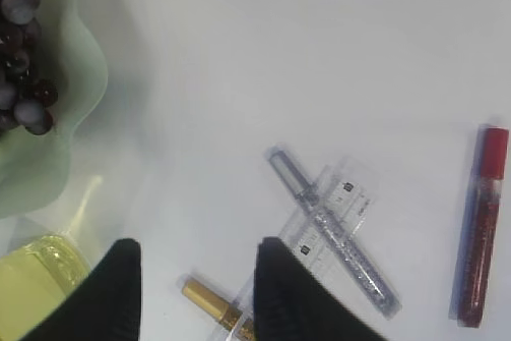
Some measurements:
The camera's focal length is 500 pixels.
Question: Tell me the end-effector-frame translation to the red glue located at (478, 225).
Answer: 0.182 m right, then 0.093 m down, then 0.183 m forward.

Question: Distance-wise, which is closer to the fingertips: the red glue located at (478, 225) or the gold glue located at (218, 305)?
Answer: The gold glue.

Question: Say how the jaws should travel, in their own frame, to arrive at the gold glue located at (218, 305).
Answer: 0.017 m right, then 0.151 m down, then 0.175 m forward.

